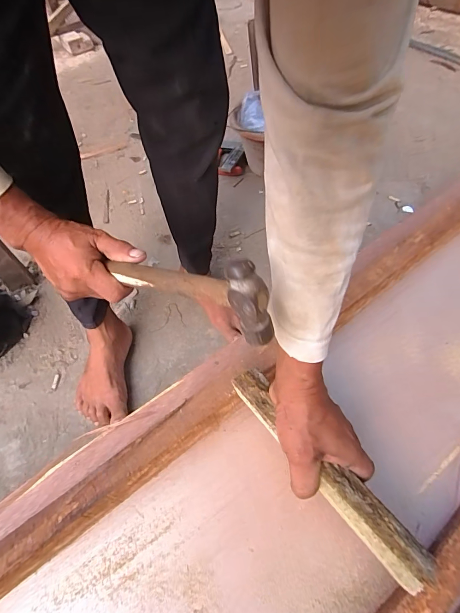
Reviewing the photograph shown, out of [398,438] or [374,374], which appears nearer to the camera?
[398,438]

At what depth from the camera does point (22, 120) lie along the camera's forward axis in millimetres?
400

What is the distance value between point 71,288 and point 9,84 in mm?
239

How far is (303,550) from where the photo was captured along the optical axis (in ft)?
1.256

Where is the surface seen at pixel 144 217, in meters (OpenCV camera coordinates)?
(-0.249, -0.260, 1.008)

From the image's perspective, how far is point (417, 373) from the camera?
49.4 cm

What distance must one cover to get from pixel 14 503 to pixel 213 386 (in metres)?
0.293

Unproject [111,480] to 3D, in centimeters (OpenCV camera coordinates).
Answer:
(-13.3, 19.5, 38.7)

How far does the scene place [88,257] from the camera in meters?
0.361

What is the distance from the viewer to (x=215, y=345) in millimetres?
755

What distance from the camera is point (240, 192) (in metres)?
1.047

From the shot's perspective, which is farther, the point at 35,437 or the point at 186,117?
the point at 35,437

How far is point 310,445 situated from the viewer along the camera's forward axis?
0.325m

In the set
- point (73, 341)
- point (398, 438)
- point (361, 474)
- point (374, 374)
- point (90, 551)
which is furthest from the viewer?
point (73, 341)

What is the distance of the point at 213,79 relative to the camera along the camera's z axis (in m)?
0.466

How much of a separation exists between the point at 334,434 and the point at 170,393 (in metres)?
0.264

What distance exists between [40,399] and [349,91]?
2.445 ft

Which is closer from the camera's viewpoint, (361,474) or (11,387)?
(361,474)

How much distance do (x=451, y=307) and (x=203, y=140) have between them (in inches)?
18.68

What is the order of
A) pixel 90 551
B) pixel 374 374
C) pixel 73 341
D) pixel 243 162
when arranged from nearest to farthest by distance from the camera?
pixel 90 551 < pixel 374 374 < pixel 73 341 < pixel 243 162

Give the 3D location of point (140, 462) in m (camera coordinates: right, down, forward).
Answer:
(-0.103, 0.180, 0.396)

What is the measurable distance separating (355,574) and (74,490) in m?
0.316

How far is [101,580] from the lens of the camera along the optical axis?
37.8cm
